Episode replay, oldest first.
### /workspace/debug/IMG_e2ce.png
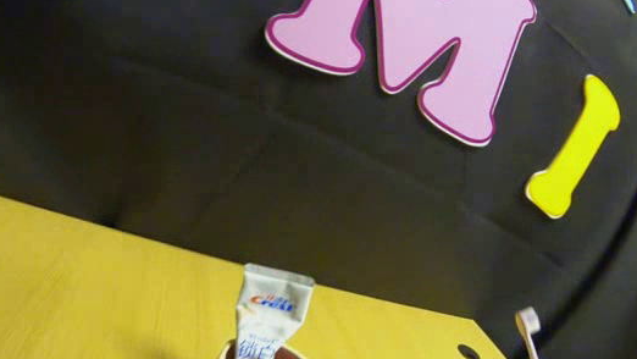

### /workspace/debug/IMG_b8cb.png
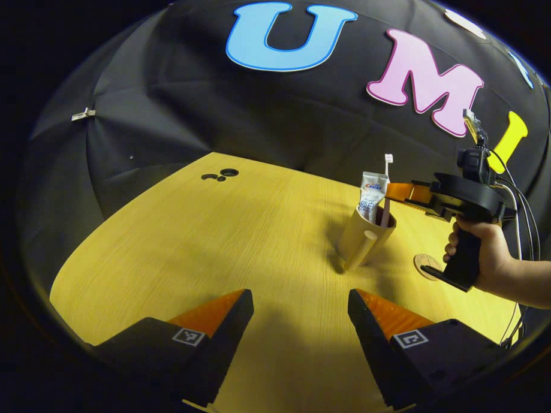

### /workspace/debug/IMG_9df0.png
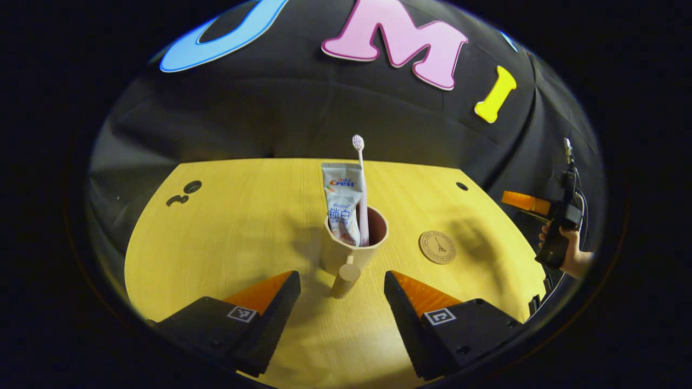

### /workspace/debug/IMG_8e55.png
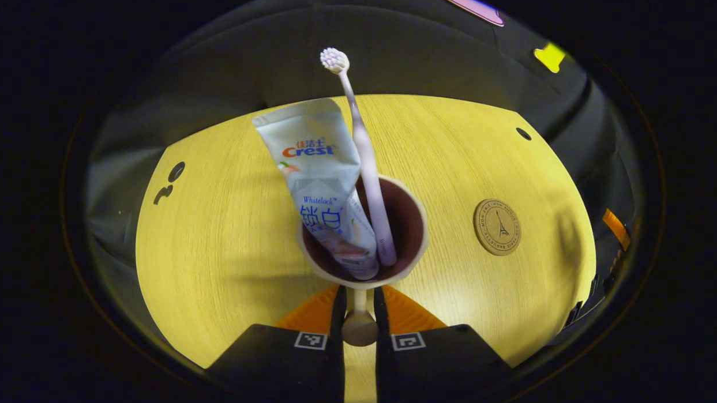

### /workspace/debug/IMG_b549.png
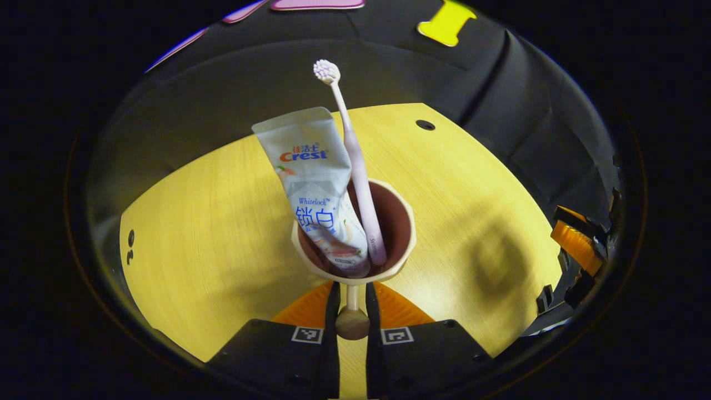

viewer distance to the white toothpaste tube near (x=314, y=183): 3.3 in
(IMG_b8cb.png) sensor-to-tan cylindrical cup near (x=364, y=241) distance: 9.5 in
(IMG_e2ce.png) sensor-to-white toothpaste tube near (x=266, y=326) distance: 9.3 in
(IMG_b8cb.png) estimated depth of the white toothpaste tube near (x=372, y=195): 11.4 in
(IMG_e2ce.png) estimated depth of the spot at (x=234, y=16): 15.4 in
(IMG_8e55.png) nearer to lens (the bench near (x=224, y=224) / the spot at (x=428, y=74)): the bench near (x=224, y=224)
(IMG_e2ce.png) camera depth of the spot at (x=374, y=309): 24.0 in
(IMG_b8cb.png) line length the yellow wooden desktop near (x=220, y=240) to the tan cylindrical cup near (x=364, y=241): 9.0 in
